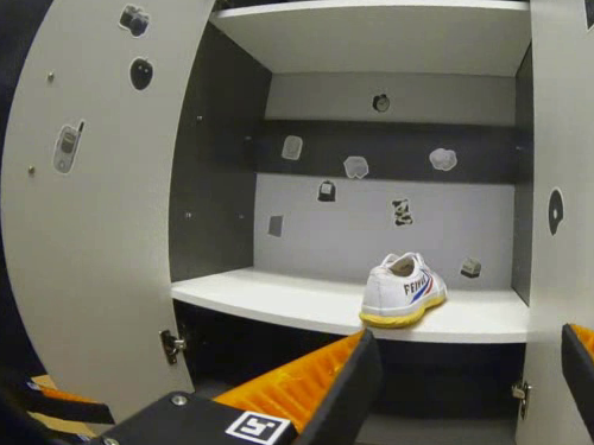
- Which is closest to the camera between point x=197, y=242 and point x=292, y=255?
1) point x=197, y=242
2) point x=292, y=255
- 1
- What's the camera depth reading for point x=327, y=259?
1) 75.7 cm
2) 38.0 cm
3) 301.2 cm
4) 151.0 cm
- 1
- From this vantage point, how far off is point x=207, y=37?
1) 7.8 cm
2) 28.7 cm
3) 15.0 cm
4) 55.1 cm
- 4
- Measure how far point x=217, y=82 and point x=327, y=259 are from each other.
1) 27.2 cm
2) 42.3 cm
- 2
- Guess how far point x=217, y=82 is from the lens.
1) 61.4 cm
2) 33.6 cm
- 1
